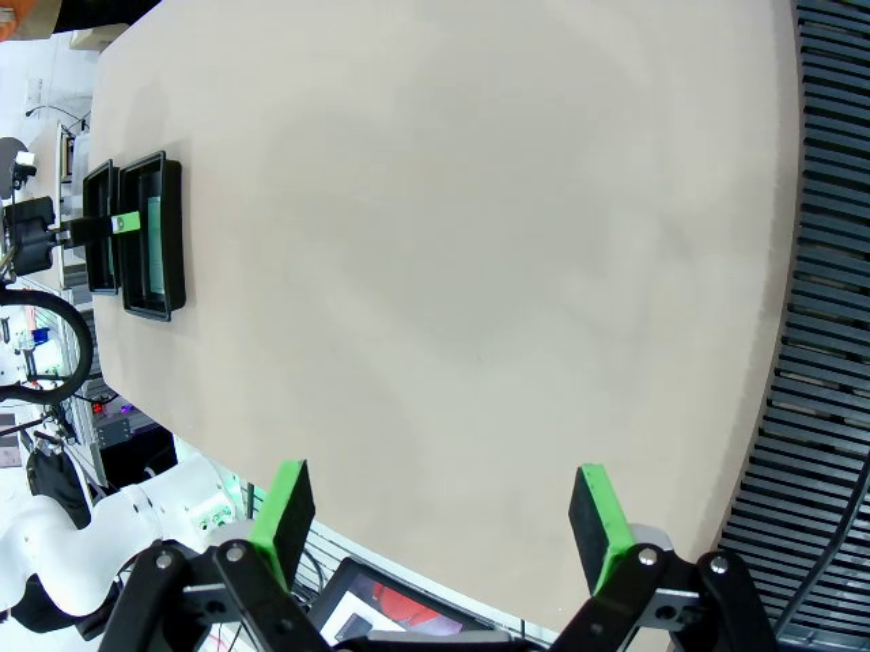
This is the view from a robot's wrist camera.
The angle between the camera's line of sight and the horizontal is 55 degrees.
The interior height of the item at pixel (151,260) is 3 cm.
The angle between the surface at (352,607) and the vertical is 28 degrees.
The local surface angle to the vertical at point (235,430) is 90 degrees.
